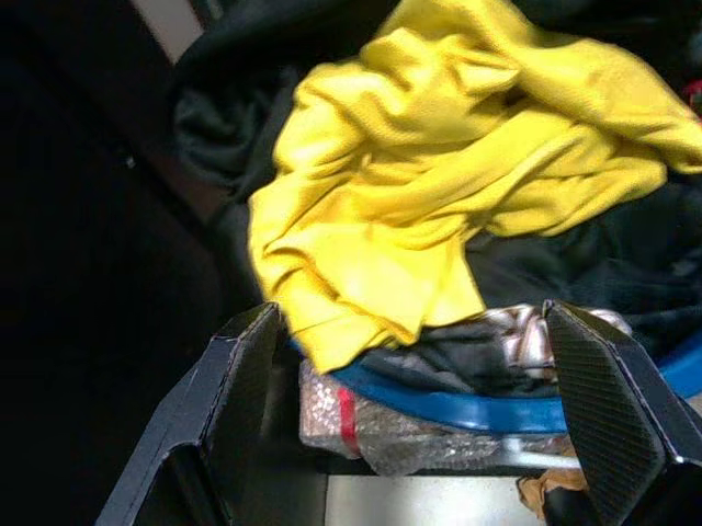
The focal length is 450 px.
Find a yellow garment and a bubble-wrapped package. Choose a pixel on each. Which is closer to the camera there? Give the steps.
Yellow garment: at (472, 121), depth ≈ 21.0 cm
Bubble-wrapped package: at (344, 424), depth ≈ 47.1 cm
Comparison: 21.0 < 47.1
Answer: yellow garment
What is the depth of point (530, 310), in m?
0.23
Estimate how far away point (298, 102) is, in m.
0.21
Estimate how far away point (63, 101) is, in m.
0.24
